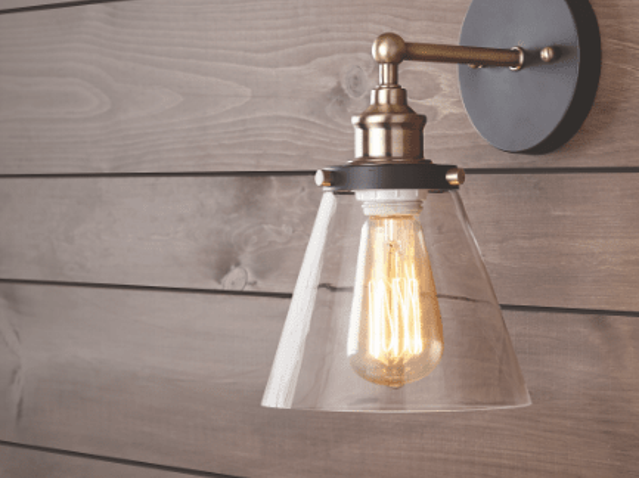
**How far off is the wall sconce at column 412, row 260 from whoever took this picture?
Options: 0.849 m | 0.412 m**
0.849 m

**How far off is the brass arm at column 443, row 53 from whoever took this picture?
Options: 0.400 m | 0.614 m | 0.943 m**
0.943 m

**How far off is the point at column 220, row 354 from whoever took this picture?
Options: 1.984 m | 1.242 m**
1.242 m

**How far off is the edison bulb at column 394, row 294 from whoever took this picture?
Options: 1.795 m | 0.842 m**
0.842 m

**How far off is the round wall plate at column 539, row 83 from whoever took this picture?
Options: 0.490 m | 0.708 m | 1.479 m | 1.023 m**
1.023 m

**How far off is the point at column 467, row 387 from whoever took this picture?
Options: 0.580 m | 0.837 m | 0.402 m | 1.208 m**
0.837 m

